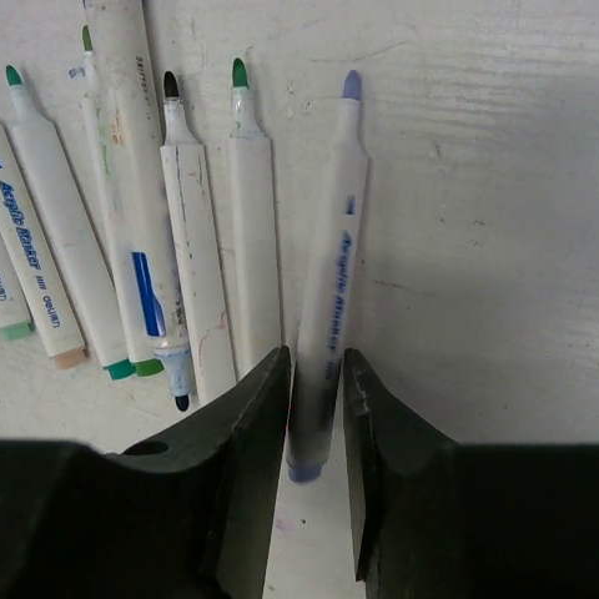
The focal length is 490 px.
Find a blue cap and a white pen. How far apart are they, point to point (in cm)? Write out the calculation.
Blue cap: at (351, 92), depth ~ 12.7 cm
White pen: at (326, 300), depth ~ 12.4 cm
Difference across the image ~ 5.4 cm
Depth difference = 12.7 - 12.4 = 0.3 cm
Distance = sqrt(difference across the image**2 + depth difference**2) = sqrt(5.4**2 + 0.3**2) = 5.4 cm
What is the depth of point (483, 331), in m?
0.132
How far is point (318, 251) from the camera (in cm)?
12.7
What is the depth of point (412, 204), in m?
0.130
